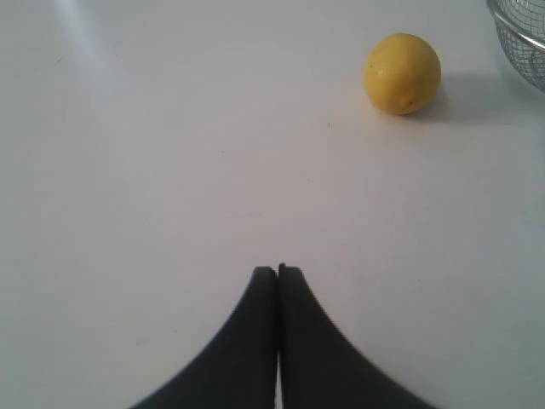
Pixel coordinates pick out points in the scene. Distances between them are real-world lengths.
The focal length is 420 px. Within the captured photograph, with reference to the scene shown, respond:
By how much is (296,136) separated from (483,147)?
13.4 cm

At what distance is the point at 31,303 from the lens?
0.243 m

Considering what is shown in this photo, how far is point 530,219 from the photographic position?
25.9cm

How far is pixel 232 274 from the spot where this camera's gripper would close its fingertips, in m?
0.131

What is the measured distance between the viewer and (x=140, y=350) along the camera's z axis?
22.1 cm

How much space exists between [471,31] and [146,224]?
1.151 feet

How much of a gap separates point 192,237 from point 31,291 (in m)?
0.097

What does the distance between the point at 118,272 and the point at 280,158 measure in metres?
0.135

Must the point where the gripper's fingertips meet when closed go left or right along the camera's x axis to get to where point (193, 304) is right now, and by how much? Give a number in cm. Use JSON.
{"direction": "left", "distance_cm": 4.5}

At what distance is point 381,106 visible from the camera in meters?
0.322

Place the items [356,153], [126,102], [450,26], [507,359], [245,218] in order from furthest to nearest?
[450,26] > [126,102] > [356,153] > [245,218] > [507,359]

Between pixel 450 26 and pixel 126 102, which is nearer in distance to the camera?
pixel 126 102

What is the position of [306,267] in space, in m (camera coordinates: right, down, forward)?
(0.020, 0.049, 0.246)

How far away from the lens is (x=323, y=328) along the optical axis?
0.274ft

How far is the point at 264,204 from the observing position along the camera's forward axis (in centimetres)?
28.1

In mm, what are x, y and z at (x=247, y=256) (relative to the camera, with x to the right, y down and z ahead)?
(-15, 43, 254)

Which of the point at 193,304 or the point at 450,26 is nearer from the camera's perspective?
the point at 193,304

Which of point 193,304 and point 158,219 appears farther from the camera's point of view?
point 158,219

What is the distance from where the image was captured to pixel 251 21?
1.497ft

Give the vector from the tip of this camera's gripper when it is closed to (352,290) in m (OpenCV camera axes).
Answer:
(0.043, 0.027, 0.115)

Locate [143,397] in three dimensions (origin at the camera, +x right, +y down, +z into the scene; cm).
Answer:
(-6.2, 10.3, 20.6)

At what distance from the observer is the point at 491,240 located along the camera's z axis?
0.823 feet

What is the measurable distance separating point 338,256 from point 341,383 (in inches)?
7.38

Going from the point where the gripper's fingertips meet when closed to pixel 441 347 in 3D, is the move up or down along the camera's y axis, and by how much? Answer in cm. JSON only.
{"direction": "down", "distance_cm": 4.9}

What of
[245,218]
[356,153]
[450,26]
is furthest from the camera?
[450,26]

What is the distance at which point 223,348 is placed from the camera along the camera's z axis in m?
0.076

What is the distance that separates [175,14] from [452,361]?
17.37 inches
